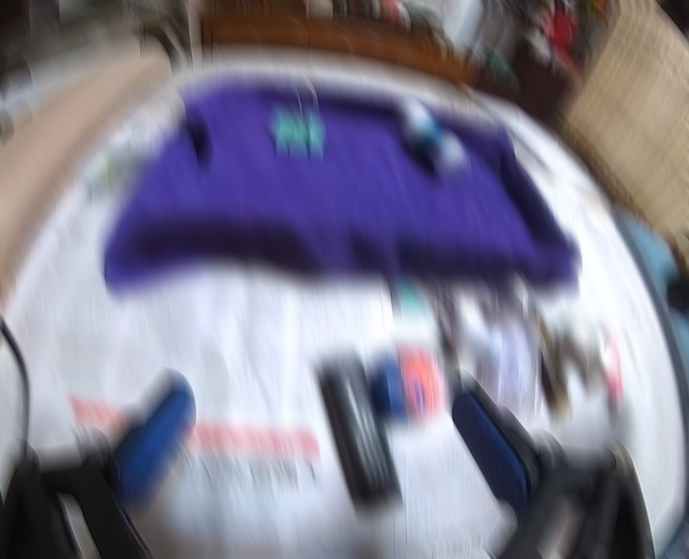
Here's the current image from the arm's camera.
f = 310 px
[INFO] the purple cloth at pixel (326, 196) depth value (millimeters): 222
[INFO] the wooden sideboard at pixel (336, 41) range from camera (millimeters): 1527
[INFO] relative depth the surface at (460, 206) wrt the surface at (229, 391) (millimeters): 119
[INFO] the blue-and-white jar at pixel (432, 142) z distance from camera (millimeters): 259
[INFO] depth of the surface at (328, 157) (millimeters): 250
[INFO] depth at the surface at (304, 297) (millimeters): 175
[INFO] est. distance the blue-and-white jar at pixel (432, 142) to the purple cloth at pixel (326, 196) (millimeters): 122
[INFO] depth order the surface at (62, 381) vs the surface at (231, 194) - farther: surface at (231, 194)
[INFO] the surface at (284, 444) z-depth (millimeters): 129
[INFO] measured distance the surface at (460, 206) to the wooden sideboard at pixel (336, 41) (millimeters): 1930
